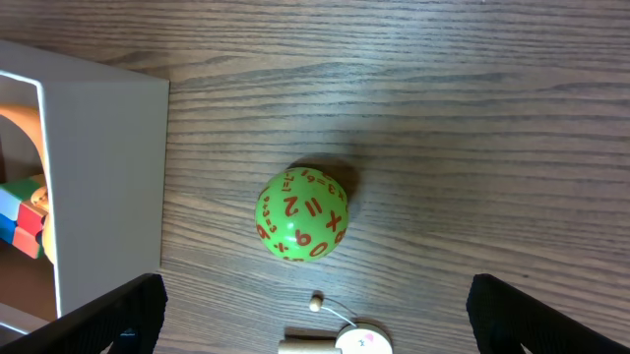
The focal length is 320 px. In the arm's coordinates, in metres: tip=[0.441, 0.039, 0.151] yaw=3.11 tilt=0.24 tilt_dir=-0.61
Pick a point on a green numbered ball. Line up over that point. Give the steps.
Green numbered ball: at (302, 198)
Where the gripper would land: (354, 162)
Error right in the image ≈ -0.028 m
Error up in the image ≈ -0.010 m
Image right, in the arm's axes = (cos(yaw), sin(yaw)) = (cos(3.11), sin(3.11)) = (-1.000, 0.032)
Image up, in the arm's axes = (-sin(yaw), cos(yaw)) = (-0.032, -1.000)
Move = error right × image right + error up × image up = -0.028 × (-1.000, 0.032) + (-0.010) × (-0.032, -1.000) = (0.028, 0.009) m
New position = tip + move = (0.441, 0.039) + (0.028, 0.009) = (0.469, 0.048) m
Length of the move = √(0.028² + 0.009²) = 0.029 m
Lined up already (within 0.02 m)? 0.029 ≥ 0.02, so no
